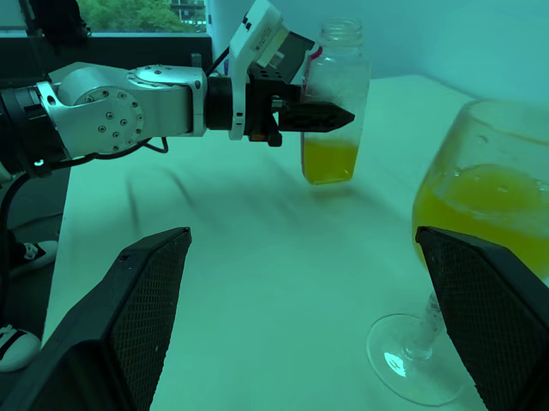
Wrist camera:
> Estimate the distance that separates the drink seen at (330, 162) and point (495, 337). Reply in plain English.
I'd say 30.0 cm.
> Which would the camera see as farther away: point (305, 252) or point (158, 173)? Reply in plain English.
Point (158, 173) is farther.
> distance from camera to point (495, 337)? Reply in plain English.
Roughly 6.9 cm from the viewpoint.
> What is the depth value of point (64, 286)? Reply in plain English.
Close to 28.1 cm.
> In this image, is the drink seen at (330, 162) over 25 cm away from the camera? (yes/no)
yes
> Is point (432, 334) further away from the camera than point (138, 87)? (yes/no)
no
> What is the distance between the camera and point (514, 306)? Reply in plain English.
Close to 6.4 cm.
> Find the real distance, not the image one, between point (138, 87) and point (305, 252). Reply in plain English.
Estimated: 20.3 cm.
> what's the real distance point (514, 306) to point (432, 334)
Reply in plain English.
Close to 18.7 cm.
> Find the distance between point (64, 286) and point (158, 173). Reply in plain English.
Somewhere around 18.2 cm.
